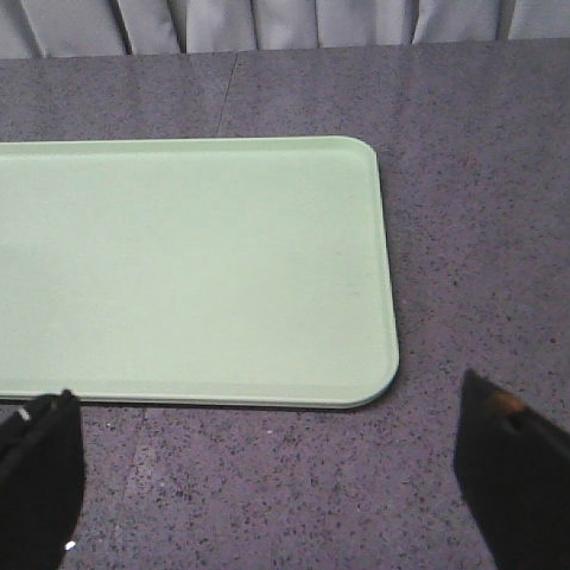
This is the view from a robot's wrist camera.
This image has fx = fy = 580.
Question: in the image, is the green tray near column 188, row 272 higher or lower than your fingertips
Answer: higher

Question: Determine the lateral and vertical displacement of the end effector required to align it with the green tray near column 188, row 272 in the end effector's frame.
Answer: 5.1 cm to the left, 7.4 cm down

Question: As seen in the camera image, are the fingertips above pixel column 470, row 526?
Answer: yes

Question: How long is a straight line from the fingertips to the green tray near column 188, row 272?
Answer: 30.0 cm

